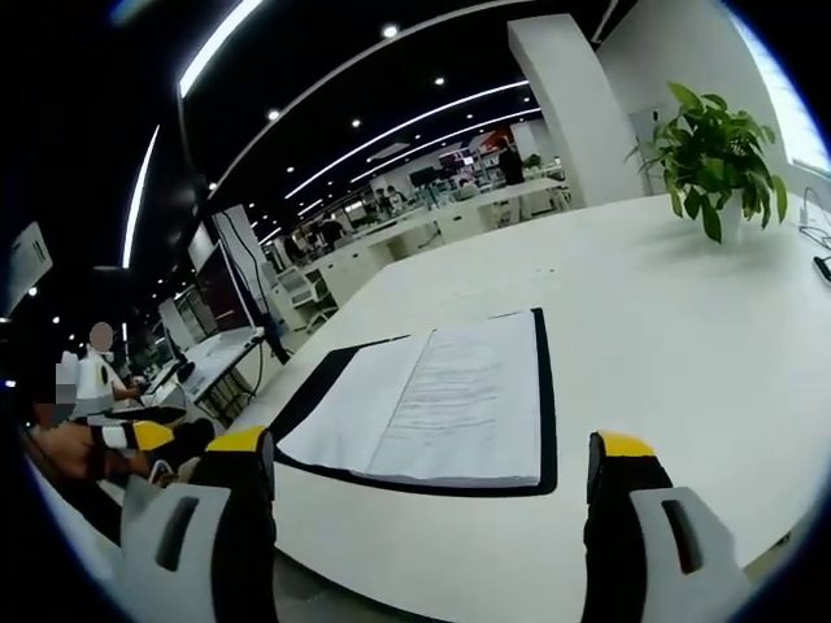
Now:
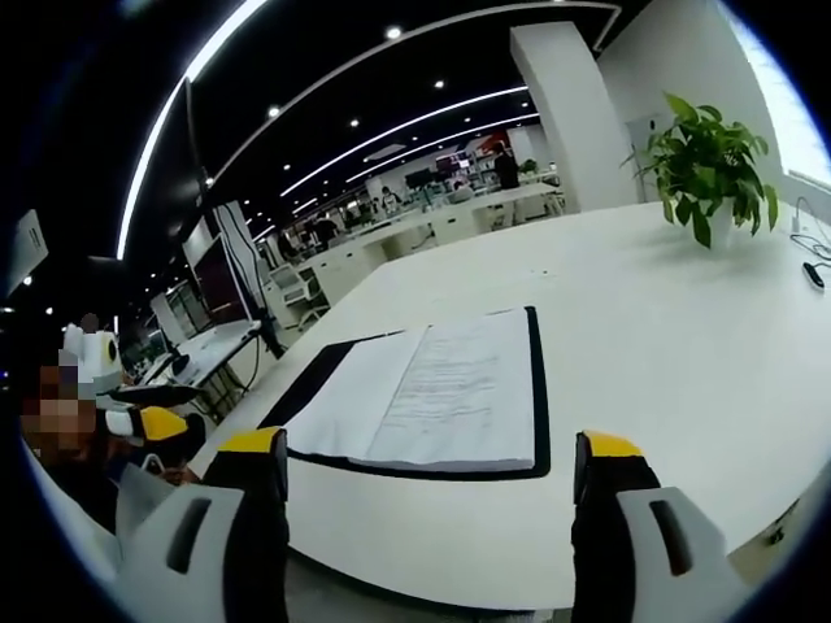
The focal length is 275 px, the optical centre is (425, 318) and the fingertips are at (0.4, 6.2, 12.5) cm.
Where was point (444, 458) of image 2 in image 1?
[447, 473]
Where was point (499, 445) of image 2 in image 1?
[503, 460]
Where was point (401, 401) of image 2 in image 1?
[404, 411]
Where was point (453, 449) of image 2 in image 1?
[456, 464]
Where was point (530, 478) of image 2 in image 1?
[536, 495]
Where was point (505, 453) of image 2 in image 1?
[509, 469]
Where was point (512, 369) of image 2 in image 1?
[517, 377]
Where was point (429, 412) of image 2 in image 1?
[432, 423]
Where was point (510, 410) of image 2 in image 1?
[515, 422]
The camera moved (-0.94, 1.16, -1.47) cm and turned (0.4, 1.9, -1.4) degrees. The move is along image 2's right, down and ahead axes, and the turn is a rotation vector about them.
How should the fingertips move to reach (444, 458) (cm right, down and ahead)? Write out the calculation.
Match in image 1: (447, 473)
Lens distortion: too large to triangulate
Estimated depth ≈ 24.5 cm
Right of the camera ≈ 1.8 cm
Down from the camera ≈ 13.8 cm
Offset = (right, down, depth) - fingertips = (1.8, 13.8, 24.5) - (0.4, 6.2, 12.5) = (1.4, 7.6, 12.0) cm
Between the fingers? no
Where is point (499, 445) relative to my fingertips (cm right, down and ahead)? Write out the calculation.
Match in image 1: (503, 460)
Lens distortion: too large to triangulate
Estimated depth ≈ 23.6 cm
Right of the camera ≈ 7.0 cm
Down from the camera ≈ 12.1 cm
Offset = (right, down, depth) - fingertips = (7.0, 12.1, 23.6) - (0.4, 6.2, 12.5) = (6.6, 5.9, 11.1) cm
Between the fingers? no
